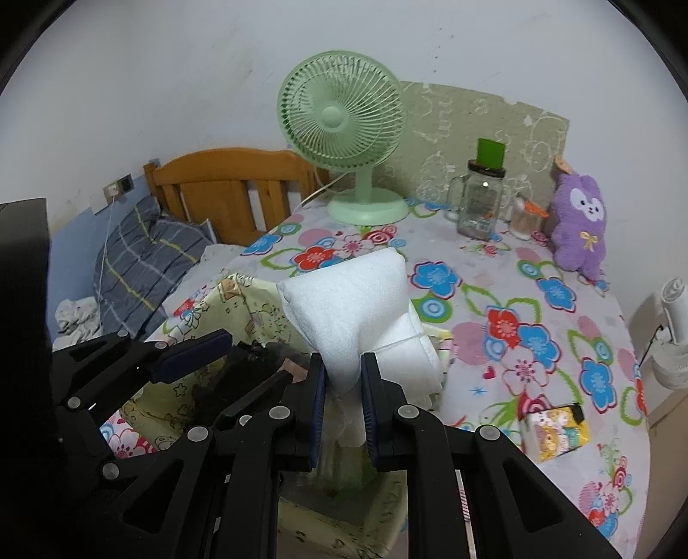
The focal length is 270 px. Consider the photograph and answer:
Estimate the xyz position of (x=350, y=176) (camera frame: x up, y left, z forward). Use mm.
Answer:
(305, -21, 637)

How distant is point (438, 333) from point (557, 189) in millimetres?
491

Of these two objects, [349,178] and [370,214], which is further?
[349,178]

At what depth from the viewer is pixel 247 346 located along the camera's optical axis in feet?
0.628

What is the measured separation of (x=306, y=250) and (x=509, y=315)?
33.0cm

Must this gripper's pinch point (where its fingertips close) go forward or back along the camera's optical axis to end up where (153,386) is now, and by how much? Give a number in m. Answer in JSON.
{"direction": "forward", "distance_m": 0.027}

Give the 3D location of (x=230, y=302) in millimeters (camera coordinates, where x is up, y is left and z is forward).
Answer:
(-7, 101, 226)

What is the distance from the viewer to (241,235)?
0.906 metres

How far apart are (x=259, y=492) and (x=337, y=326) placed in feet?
0.246

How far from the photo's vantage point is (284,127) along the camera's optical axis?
15.38 inches

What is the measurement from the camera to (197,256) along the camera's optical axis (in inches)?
31.37

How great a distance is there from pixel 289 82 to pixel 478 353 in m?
0.478

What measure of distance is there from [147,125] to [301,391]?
53.45 inches

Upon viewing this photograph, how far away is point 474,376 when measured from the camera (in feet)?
0.807

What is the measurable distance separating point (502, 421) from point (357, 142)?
41.3 centimetres

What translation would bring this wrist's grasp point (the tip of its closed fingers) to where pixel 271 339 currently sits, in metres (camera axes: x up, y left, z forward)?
(-0.008, 0.070, 0.125)

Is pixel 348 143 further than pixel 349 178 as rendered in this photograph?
No

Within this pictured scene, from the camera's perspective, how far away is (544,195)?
435mm

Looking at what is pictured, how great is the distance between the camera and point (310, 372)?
0.102 m

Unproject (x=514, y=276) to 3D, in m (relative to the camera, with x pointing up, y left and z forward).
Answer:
(0.030, -0.282, 0.366)

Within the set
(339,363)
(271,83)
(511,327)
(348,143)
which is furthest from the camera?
(271,83)

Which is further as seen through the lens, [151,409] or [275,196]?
[275,196]

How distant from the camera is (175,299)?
50.0 cm

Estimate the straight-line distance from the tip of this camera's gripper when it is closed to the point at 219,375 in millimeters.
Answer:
107

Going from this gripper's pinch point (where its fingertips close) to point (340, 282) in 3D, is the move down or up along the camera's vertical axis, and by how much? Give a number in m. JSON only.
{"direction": "up", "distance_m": 0.042}

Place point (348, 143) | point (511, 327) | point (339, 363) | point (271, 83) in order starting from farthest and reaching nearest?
1. point (271, 83)
2. point (348, 143)
3. point (511, 327)
4. point (339, 363)

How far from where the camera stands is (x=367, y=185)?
0.506m
